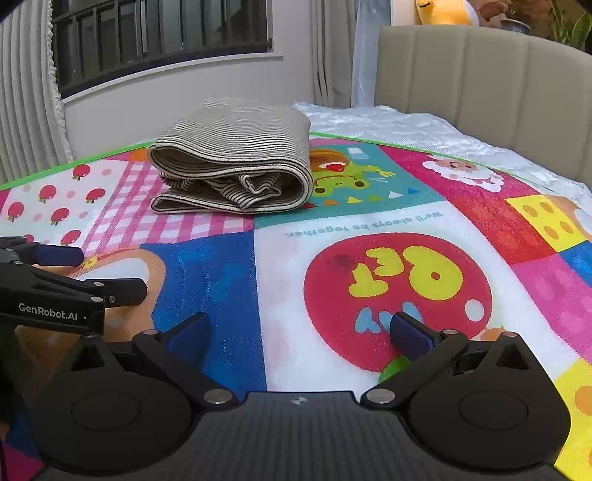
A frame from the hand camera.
Comparing how far the point at (195, 282) and the point at (193, 80) are from the camera, the nearer is the point at (195, 282).
The distance separating the point at (195, 282) and the point at (170, 340) is roughly 0.097 m.
By my estimate, the point at (341, 114) is 0.648 m from the camera.
The depth at the point at (116, 114) is 1.116 m.
The point at (116, 114) and the point at (64, 250) are 1.391 m apart.
In this image, the depth of the point at (104, 240) is roughly 0.236 m.
The z-distance from the camera to the point at (170, 340) is 0.091 m.
The point at (193, 80) and the point at (104, 240) sit about 1.392 m from each other.
